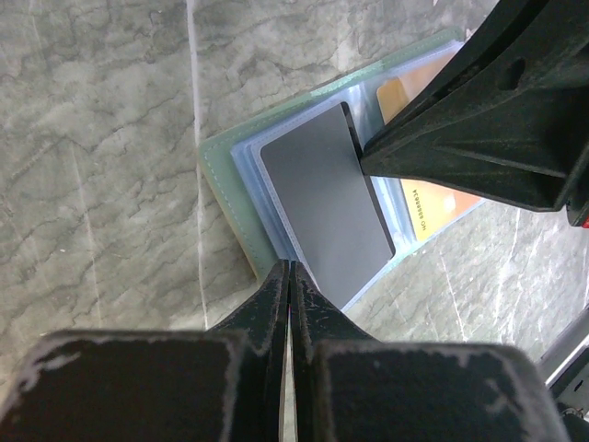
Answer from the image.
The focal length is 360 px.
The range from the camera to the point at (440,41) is 19.0 cm.
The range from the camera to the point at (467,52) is 12.3 cm.
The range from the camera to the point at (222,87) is 14.0 cm.
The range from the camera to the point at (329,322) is 8.8 cm.
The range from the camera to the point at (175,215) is 14.1 cm.
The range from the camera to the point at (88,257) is 12.9 cm.
